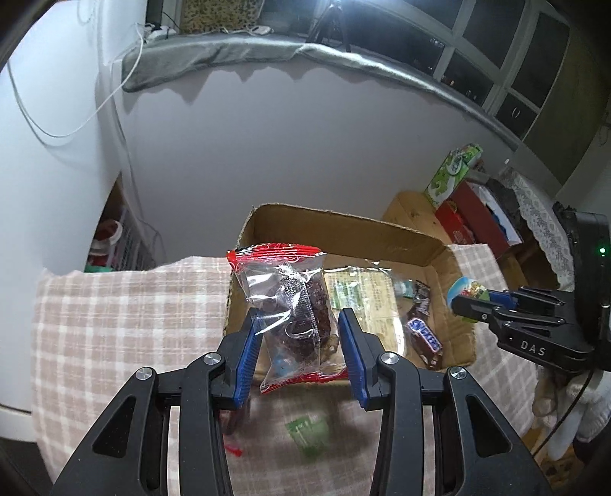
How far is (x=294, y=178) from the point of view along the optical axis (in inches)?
27.57

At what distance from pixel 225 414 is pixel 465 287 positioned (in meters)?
0.235

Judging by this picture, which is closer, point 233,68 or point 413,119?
point 233,68

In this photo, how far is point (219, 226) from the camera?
0.799 metres

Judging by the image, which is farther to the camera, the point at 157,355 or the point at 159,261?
the point at 159,261

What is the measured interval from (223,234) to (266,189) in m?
0.258

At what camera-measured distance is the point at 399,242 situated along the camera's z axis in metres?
0.278

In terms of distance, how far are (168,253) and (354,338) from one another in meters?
0.942

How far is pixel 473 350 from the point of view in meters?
0.188

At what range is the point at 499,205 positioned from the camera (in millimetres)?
683

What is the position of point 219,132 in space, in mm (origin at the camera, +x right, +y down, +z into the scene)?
(-207, -305, 510)

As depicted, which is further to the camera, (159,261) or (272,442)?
(159,261)

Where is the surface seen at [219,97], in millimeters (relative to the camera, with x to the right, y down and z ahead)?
(-190, -362, 430)

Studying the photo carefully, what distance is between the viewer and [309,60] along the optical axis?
1.307 feet

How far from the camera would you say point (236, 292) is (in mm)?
200

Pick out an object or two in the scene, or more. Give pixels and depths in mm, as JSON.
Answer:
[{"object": "green sweet", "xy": [309, 435], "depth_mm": 172}, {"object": "dark cake", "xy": [294, 305], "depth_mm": 106}, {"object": "cardboard box", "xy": [344, 225], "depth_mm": 262}]

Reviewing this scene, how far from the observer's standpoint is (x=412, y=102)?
0.522 meters

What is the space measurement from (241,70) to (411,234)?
0.480m
